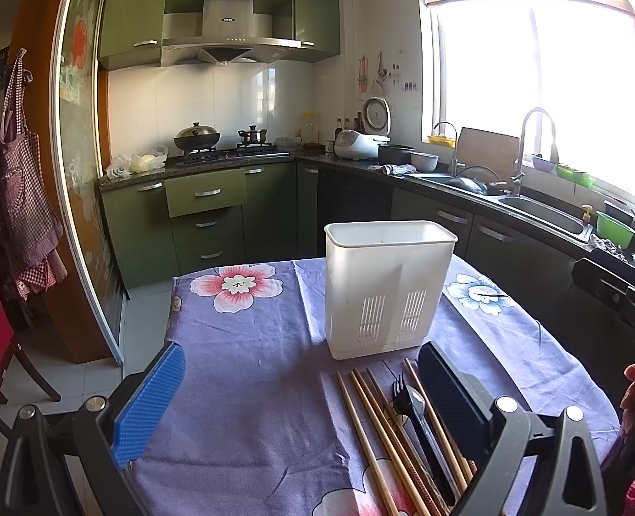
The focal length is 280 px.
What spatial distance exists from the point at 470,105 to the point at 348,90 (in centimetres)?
99.9

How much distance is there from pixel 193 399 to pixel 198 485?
0.353ft

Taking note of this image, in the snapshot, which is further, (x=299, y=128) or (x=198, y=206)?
(x=299, y=128)

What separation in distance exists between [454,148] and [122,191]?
6.032ft

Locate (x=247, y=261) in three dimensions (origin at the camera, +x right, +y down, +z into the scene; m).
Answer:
(-0.492, 0.026, 1.962)

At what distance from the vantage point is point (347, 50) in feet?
5.821

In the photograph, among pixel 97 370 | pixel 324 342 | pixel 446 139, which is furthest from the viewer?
pixel 446 139

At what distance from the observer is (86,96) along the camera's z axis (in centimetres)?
97.2

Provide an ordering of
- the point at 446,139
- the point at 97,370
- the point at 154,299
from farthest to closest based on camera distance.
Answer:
the point at 154,299
the point at 446,139
the point at 97,370

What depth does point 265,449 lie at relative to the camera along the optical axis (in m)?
0.221

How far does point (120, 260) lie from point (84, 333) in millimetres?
608

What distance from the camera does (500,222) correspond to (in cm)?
75.1

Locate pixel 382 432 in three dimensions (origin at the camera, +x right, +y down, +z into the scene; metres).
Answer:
(0.068, 0.173, 0.238)

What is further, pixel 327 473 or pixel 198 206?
pixel 198 206

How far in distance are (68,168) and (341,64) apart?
2.026m

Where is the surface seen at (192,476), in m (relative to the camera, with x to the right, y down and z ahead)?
(-0.112, 0.200, 0.182)

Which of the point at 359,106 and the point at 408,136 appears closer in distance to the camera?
the point at 408,136

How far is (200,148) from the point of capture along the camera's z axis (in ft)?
5.459

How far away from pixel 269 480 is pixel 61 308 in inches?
52.27

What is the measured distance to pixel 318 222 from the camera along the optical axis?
176.3 centimetres

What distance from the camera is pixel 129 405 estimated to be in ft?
0.207

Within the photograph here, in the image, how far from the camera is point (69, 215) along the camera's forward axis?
0.765 metres

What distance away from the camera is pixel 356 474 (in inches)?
7.83
